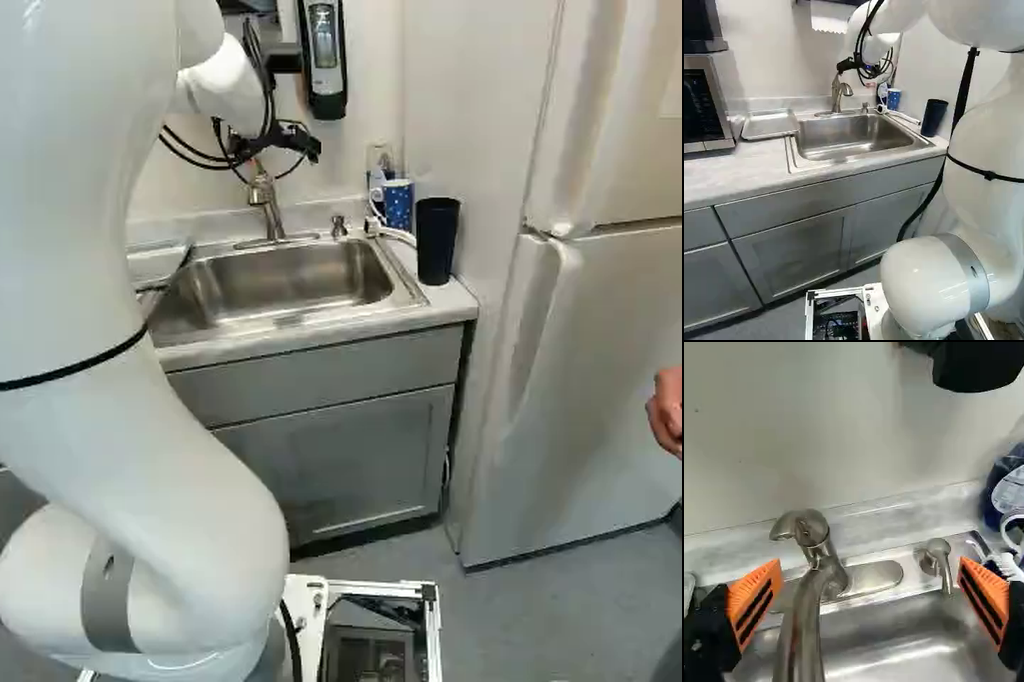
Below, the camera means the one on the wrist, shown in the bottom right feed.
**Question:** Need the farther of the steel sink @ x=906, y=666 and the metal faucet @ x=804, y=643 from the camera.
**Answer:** The steel sink.

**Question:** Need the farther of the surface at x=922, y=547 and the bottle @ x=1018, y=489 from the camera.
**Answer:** The surface at x=922, y=547.

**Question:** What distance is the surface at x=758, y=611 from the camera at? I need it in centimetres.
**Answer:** 15.0 cm, roughly.

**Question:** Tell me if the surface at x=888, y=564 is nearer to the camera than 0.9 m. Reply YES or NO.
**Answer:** YES

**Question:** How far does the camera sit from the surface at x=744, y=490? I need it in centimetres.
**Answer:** I'd estimate 36.8 cm.

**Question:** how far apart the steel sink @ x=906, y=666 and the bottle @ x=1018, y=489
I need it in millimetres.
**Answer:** About 428 mm apart.

